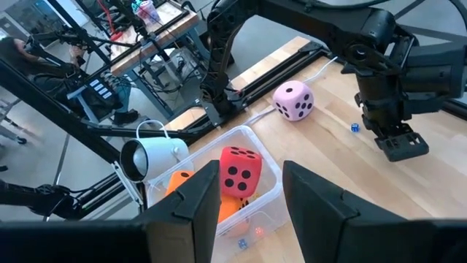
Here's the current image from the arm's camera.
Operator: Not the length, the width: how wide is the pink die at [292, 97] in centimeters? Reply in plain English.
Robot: That'd be about 9.6 centimetres.
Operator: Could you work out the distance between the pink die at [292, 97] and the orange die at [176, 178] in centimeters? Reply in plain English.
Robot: About 34.2 centimetres.
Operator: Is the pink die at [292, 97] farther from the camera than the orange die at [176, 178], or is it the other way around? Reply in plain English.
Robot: The pink die is more distant.
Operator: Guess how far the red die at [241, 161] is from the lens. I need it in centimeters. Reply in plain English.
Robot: About 44.3 centimetres from the camera.
